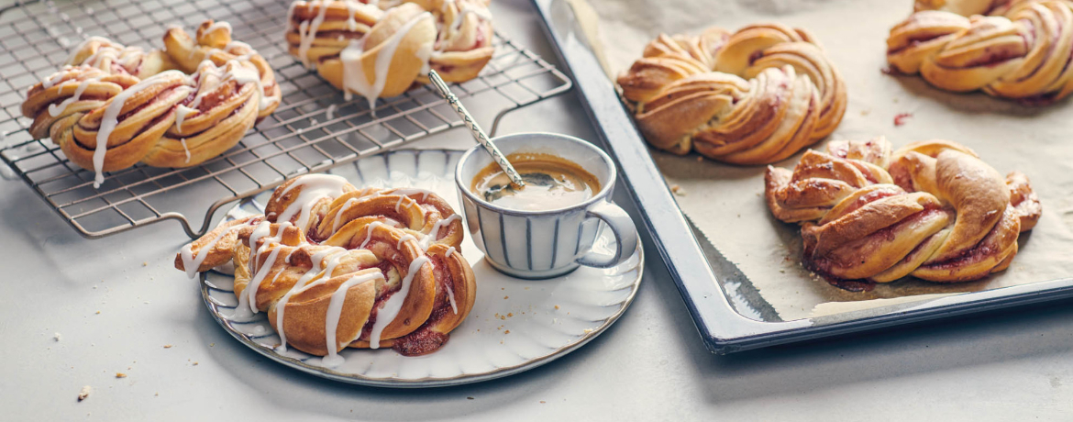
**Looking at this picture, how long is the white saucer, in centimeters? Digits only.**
19.3

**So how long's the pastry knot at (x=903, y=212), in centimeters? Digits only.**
13.4

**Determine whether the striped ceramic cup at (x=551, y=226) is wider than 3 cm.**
yes

